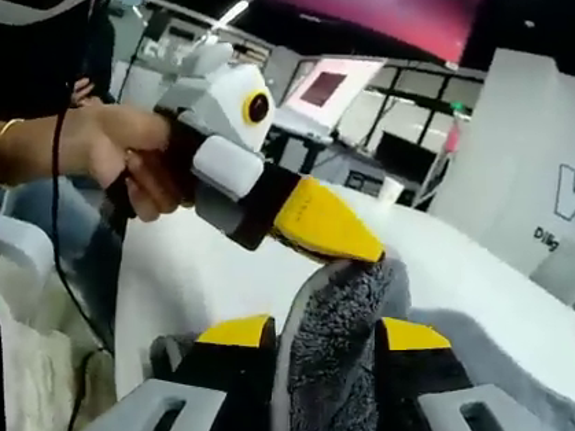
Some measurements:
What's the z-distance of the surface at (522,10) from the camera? 140 centimeters
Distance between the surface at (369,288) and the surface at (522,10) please 295 centimeters
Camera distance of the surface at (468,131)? 244 centimeters
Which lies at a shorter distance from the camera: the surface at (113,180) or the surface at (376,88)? the surface at (113,180)
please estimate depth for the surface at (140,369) 14 centimeters
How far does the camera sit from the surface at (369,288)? 12 centimeters
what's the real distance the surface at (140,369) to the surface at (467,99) 406 centimeters
